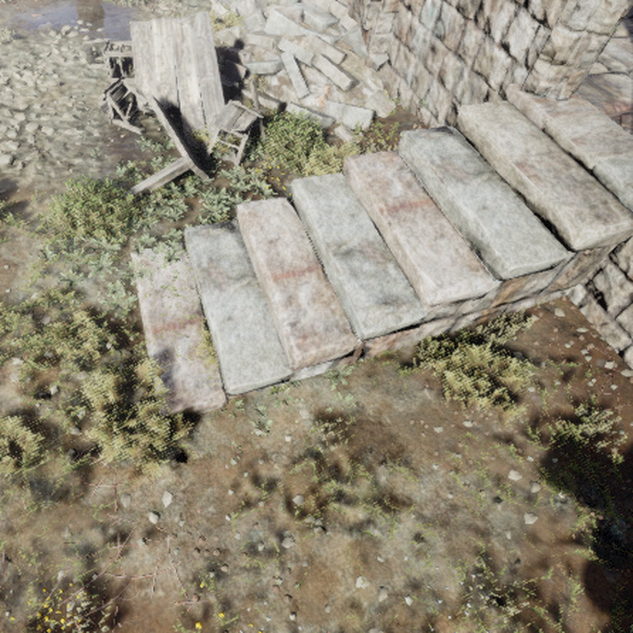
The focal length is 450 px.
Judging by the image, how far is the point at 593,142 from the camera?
548 cm

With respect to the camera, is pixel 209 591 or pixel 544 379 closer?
pixel 209 591

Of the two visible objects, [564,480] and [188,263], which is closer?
[564,480]

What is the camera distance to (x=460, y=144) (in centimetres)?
596

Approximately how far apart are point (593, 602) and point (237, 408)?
11.9 feet

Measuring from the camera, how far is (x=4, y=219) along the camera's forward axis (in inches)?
221

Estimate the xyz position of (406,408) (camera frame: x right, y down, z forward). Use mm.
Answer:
(957, 998, 5173)

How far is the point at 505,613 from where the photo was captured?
425 centimetres

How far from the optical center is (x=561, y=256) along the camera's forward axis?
502 cm

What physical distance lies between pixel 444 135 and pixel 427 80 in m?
2.23

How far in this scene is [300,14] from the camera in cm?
876

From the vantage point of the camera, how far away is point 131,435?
4730 mm

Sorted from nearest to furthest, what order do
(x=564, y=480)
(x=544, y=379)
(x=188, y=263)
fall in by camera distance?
1. (x=564, y=480)
2. (x=544, y=379)
3. (x=188, y=263)

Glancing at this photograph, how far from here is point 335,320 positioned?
16.8ft

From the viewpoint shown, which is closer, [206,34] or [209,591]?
[209,591]

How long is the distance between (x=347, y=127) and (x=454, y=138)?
8.34 ft

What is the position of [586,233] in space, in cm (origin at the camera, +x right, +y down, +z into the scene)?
(267, -84, 485)

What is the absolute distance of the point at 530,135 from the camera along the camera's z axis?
18.9 feet

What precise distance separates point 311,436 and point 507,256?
277 cm

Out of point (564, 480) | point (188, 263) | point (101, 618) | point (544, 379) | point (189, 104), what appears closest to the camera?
point (101, 618)

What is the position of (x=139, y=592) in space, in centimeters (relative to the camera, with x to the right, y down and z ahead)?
(-168, 259, 420)

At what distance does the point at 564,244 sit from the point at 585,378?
155 cm

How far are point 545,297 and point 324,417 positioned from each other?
3.12m
